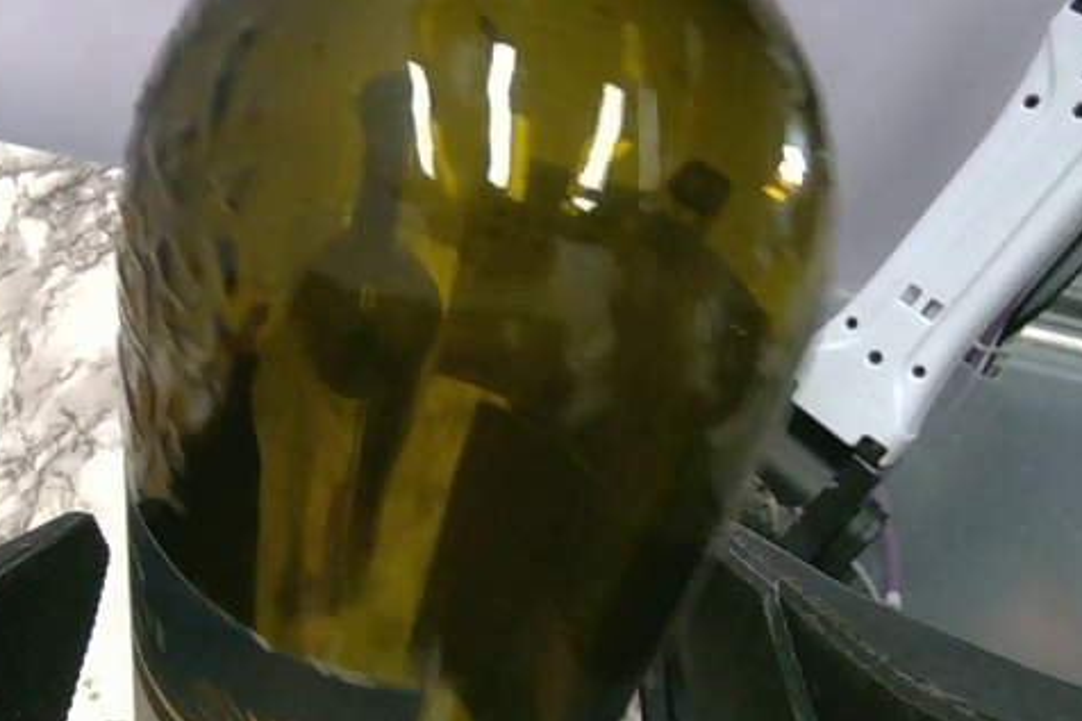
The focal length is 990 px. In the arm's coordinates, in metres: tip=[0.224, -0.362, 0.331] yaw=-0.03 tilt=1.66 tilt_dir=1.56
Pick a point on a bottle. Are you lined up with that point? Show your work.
Bottle: at (478, 199)
Where the gripper would land if lowered vertically: below the image
Error right in the image ≈ -0.004 m
Error up in the image ≈ -0.029 m (as if seen from straight overhead; perspective puts the point's pixel above the landing spot)
Image right, in the arm's axes = (cos(yaw), sin(yaw)) = (cos(-0.03), sin(-0.03)) = (1.000, -0.030)
Image up, in the arm's axes = (-sin(yaw), cos(yaw)) = (0.030, 1.000)
Move = error right × image right + error up × image up = -0.004 × (1.000, -0.030) + (-0.029) × (0.030, 1.000) = (-0.005, -0.029) m
Target = tip + move = (0.224, -0.362) + (-0.005, -0.029) = (0.219, -0.391) m
Distance to move = √((-0.005)² + (-0.029)²) = 0.029 m
Lined up (within 0.02 m)? 0.029 ≥ 0.02, so no
